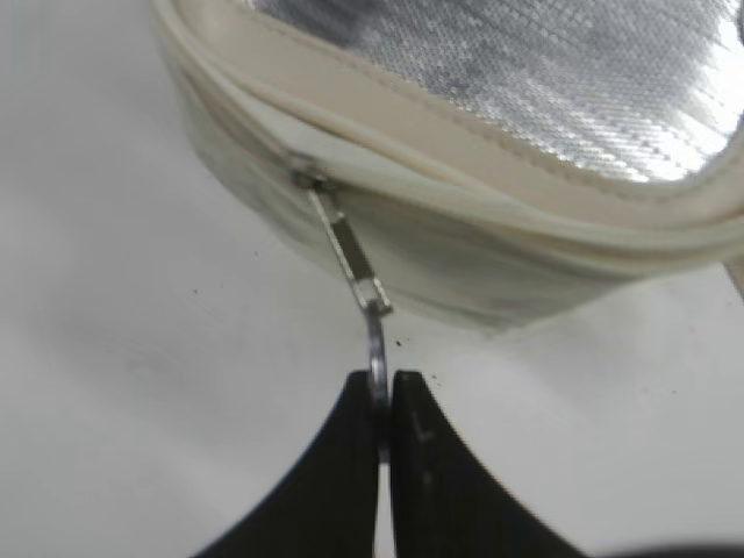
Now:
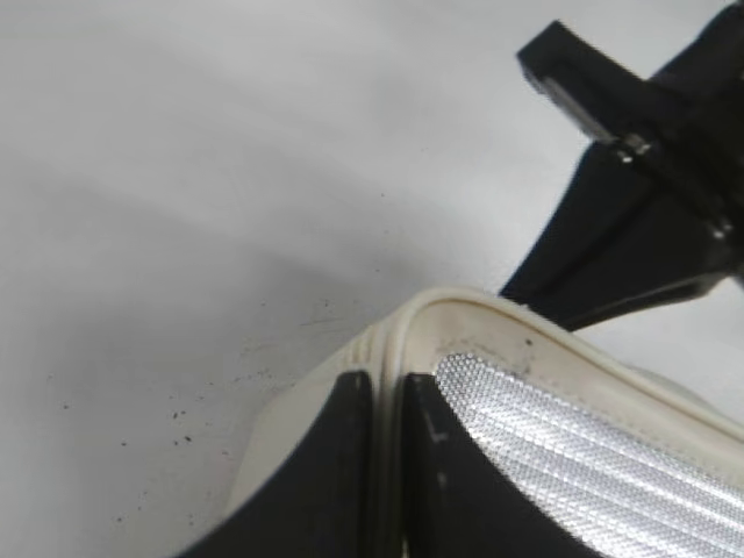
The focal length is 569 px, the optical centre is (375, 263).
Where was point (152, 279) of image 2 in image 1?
out of view
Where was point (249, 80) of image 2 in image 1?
out of view
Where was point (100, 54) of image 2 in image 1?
out of view
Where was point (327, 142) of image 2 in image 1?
out of view
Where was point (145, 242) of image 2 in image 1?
out of view
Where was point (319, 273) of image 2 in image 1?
out of view
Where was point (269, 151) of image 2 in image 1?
out of view
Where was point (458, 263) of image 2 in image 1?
out of view
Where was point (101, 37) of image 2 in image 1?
out of view
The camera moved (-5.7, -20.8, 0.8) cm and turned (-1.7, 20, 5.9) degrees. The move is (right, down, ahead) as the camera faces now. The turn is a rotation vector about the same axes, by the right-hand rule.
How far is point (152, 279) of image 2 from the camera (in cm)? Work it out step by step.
Same point in image 1: out of view, so can't triangulate
Estimated depth: about 19.5 cm
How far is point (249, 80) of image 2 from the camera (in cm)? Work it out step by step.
Same point in image 1: out of view, so can't triangulate
Estimated depth: about 21.7 cm
